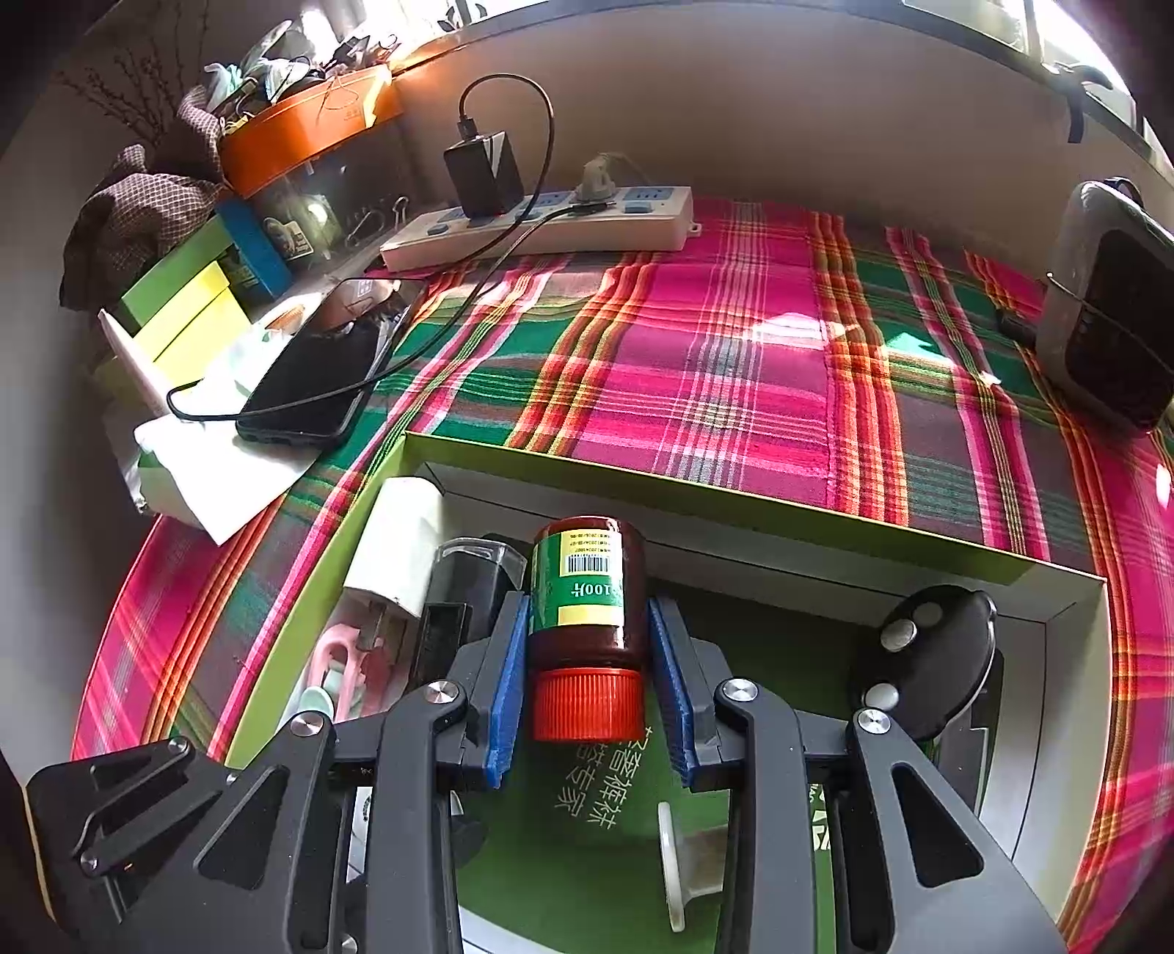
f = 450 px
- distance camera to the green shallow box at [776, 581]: 12 cm
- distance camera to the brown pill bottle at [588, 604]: 10 cm
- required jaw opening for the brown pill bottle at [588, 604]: 3 cm
